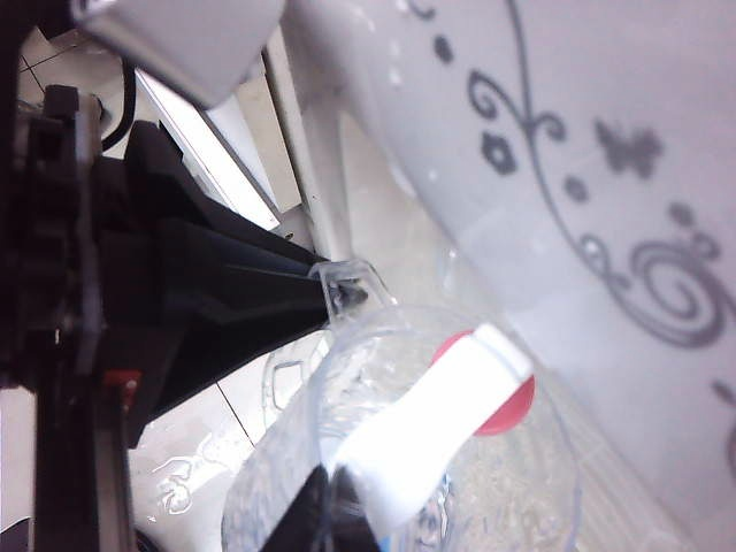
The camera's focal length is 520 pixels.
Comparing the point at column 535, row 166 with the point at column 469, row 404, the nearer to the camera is the point at column 535, row 166.
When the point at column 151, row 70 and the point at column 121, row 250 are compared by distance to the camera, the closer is the point at column 151, row 70.
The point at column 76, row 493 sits 102 mm from the camera.
